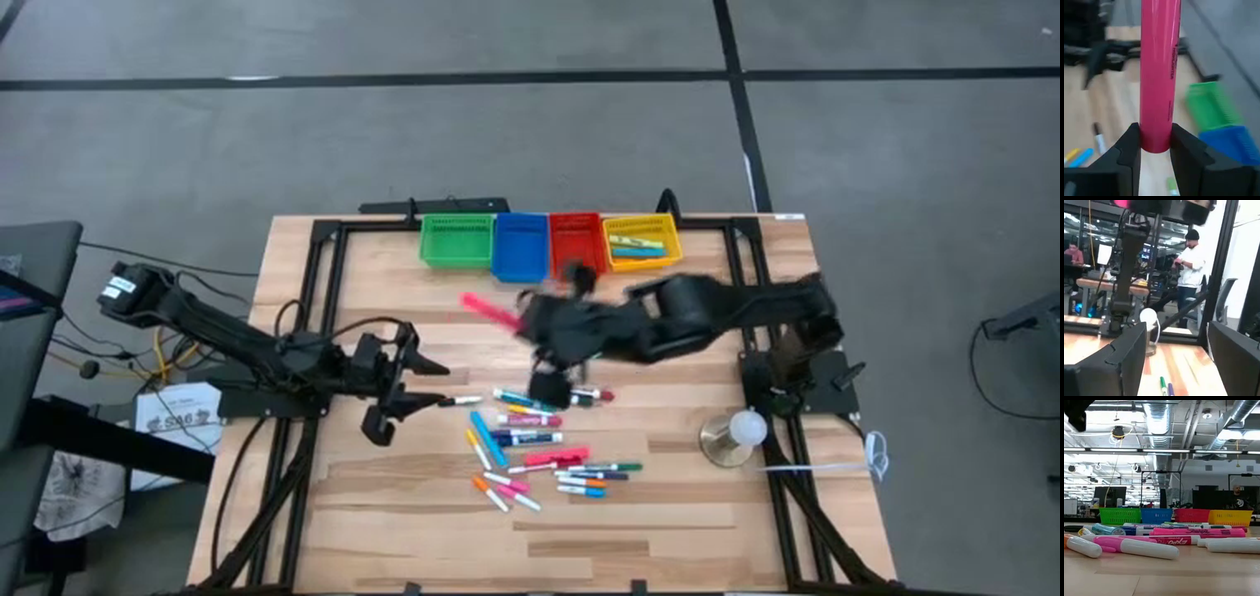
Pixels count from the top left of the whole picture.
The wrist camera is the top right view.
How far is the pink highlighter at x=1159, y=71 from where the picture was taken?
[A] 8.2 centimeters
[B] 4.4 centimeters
A
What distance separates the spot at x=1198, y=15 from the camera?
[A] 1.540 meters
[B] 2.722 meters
B
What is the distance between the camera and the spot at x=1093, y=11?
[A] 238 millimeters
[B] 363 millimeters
A
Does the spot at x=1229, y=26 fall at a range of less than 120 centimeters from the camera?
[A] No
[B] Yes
A
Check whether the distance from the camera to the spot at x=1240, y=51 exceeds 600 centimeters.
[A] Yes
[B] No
B
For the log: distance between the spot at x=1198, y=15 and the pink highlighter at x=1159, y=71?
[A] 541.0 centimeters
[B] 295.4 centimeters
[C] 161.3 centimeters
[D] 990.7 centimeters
B
